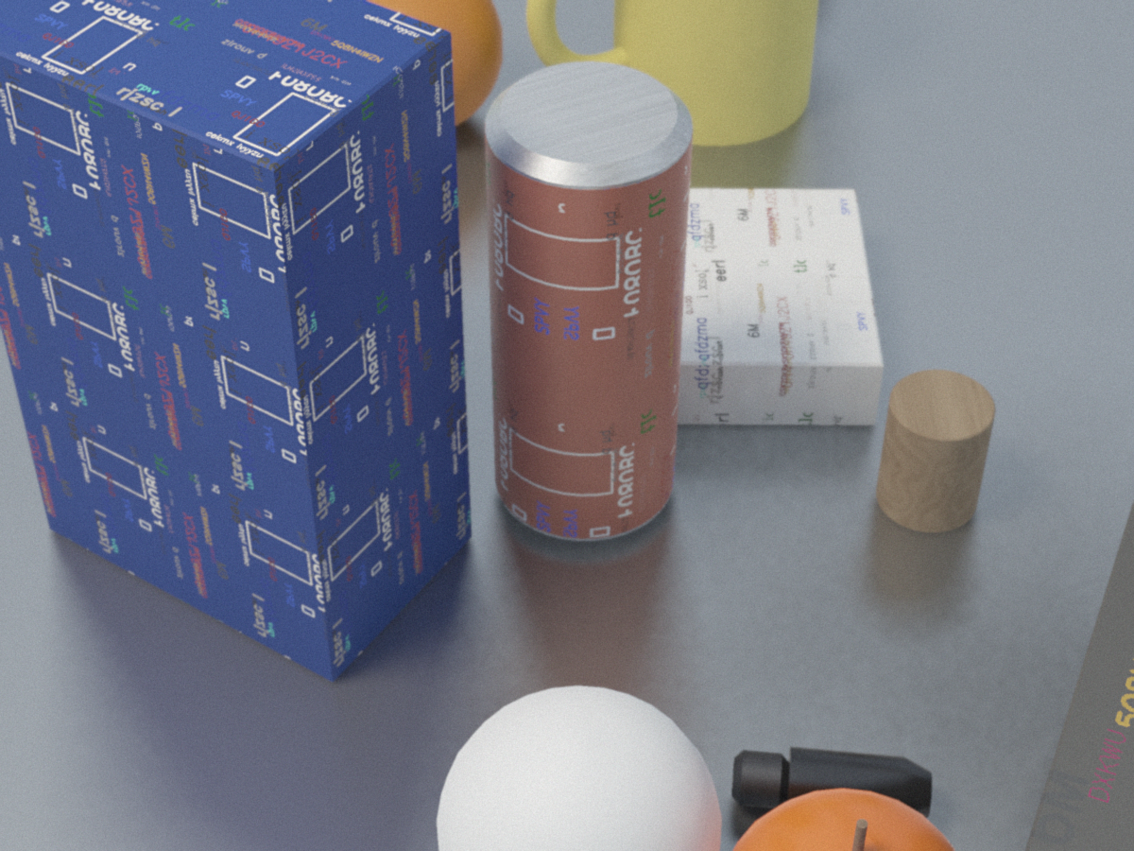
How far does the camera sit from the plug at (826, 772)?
20.4 inches
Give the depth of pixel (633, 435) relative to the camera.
22.5 inches
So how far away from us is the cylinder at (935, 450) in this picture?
22.9 inches
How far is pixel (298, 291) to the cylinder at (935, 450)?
7.9 inches
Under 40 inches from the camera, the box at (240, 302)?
yes
